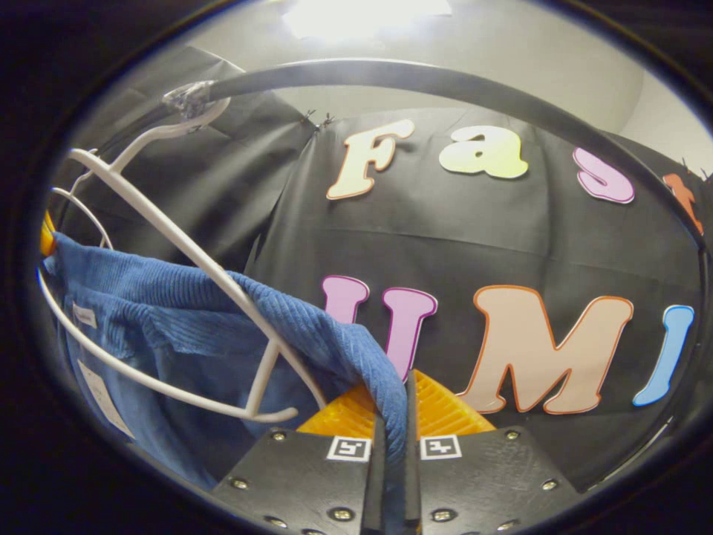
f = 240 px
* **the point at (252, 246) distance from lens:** 75 cm.
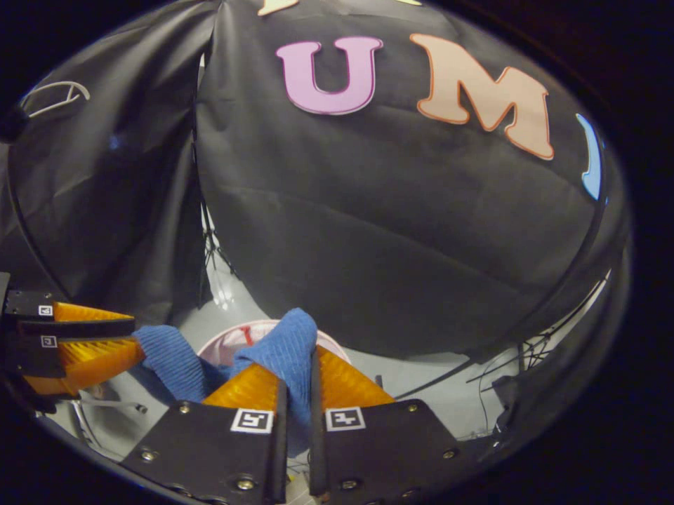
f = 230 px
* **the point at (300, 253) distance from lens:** 74 cm.
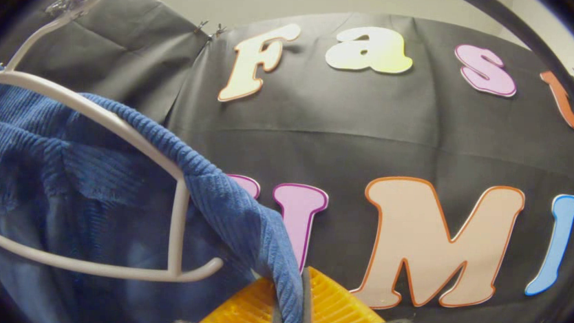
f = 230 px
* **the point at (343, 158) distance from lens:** 43 cm.
